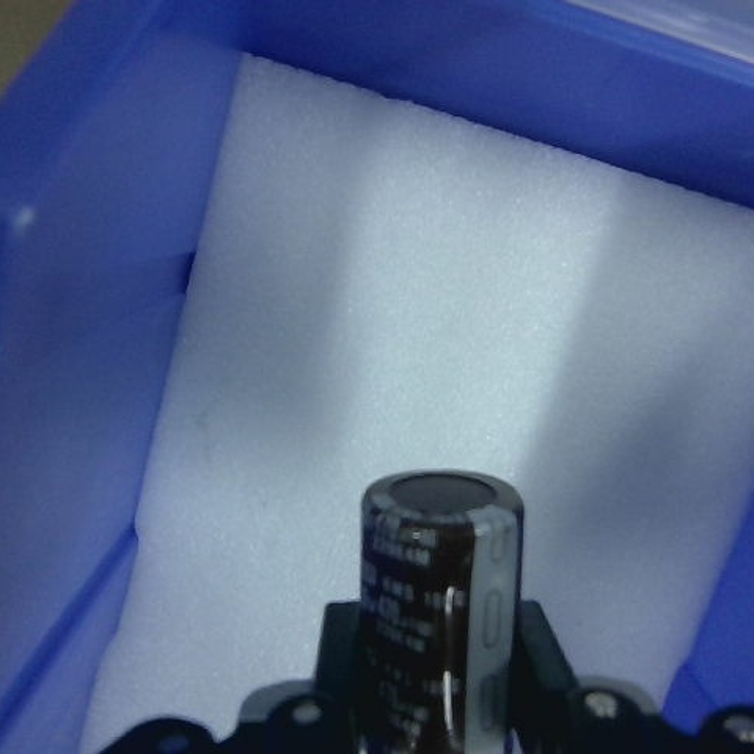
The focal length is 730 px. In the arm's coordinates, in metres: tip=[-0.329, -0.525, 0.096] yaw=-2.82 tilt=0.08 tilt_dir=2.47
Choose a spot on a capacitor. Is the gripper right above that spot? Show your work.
Capacitor: pixel (442, 530)
Spot straight below the gripper: (432, 645)
Gap right in the picture: about -0.001 m
Gap up in the picture: about 0.035 m
Picture right, in the arm's axes = (cos(yaw), sin(yaw)) = (cos(-2.82), sin(-2.82)) = (-0.949, -0.316)
Picture up, in the arm's axes = (-sin(yaw), cos(yaw)) = (0.316, -0.949)
Move = gap right * picture right + gap up * picture up = -0.001 * (-0.949, -0.316) + 0.035 * (0.316, -0.949) = (0.012, -0.033) m
Target = tip + move = (-0.329, -0.525) + (0.012, -0.033) = (-0.317, -0.558) m
Distance to move = sqrt(0.012^2 + (-0.033)^2) = 0.035 m
Lined up (within 0.02 m)? 0.035 >= 0.02, so no
